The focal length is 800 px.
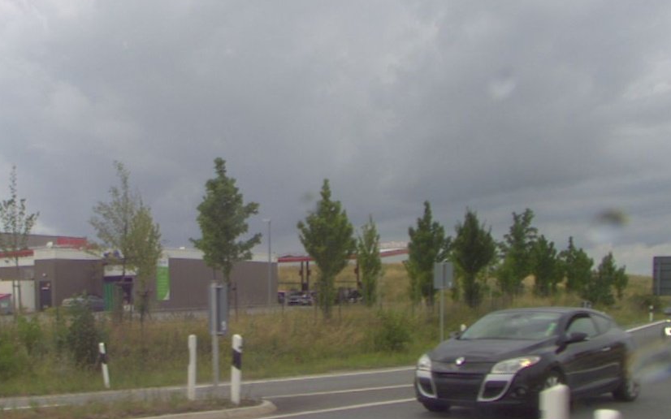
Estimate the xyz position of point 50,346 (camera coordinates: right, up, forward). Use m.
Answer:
(-8.44, -3.84, 22.60)

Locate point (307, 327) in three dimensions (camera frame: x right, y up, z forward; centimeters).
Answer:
(-102, -421, 2993)

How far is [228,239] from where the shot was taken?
3148 centimetres

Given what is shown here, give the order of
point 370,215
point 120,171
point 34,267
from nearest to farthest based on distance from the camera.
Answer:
point 120,171 < point 370,215 < point 34,267

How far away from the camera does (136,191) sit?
28.8m

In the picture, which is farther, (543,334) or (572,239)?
(572,239)

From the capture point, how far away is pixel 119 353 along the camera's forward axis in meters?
21.9

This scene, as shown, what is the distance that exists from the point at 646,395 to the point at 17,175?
83.9 ft

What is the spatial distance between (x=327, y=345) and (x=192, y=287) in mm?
34709

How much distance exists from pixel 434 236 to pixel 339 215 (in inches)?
272

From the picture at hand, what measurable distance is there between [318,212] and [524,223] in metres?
29.9

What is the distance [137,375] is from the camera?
1876cm

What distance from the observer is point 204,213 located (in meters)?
30.8

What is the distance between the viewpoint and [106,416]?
987 centimetres

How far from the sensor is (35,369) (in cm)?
1989

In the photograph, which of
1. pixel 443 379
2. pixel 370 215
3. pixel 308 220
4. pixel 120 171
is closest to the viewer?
pixel 443 379

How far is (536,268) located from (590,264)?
68.2 ft

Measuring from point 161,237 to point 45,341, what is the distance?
10907mm

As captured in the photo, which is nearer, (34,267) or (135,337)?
(135,337)

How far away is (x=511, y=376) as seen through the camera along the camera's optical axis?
10.3 metres

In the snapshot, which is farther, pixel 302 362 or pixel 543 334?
pixel 302 362

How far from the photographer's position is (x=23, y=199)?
31.5 meters

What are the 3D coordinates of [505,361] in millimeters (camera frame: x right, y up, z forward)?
(2098, -1854, 10473)
